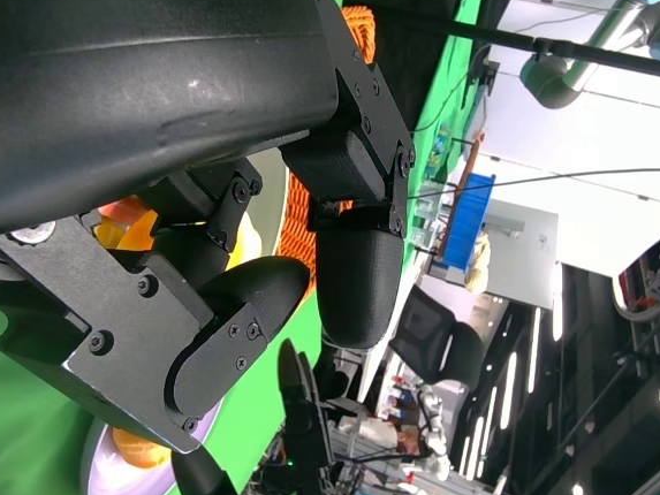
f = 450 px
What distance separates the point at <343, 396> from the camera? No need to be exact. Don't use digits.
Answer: Three hundred thirty-four centimetres.
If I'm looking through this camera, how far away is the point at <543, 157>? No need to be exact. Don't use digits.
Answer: Two hundred five centimetres.
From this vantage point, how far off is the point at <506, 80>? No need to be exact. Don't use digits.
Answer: One hundred ninety-one centimetres.
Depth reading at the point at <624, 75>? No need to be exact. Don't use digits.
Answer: One hundred seventy-eight centimetres.
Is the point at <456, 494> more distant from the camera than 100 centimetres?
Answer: Yes.
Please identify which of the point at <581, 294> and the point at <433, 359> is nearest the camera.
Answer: The point at <433, 359>.
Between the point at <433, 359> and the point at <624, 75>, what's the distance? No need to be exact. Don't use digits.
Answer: One hundred forty-eight centimetres.
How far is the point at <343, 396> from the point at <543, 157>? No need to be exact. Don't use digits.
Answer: Two hundred nineteen centimetres.
